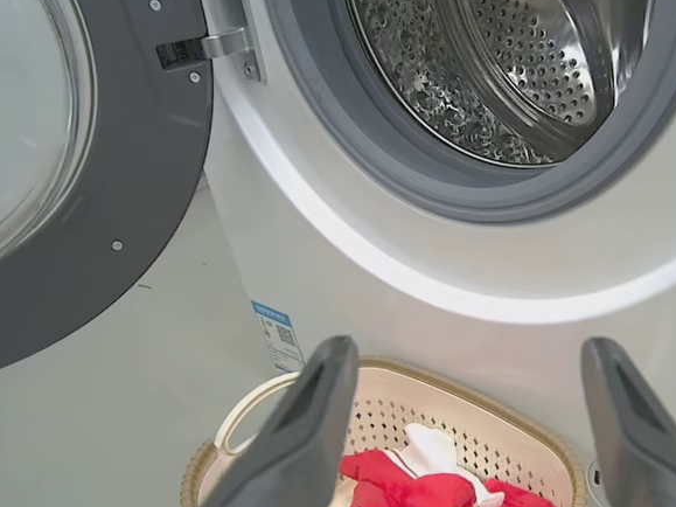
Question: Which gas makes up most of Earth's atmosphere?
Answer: Nitrogen

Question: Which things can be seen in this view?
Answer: A washing machine with an open door, a metal drum, a basket, red and white fabric, a blue and white label and two gripper fingers.

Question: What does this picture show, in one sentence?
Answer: It shows a gripper's view of an open white washing machine with a laundry basket in front of it.

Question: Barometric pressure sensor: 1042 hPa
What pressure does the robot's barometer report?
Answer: 1042 hPa

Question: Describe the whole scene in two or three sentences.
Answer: A front-loading washing machine stands with its round door swung open to the left, showing a shiny metal drum inside. Below it is a pale basket with a tan rim, holding red and white fabric. Two grey gripper fingers reach in from the bottom of the view.

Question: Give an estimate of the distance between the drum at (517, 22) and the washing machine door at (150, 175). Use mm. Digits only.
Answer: 475

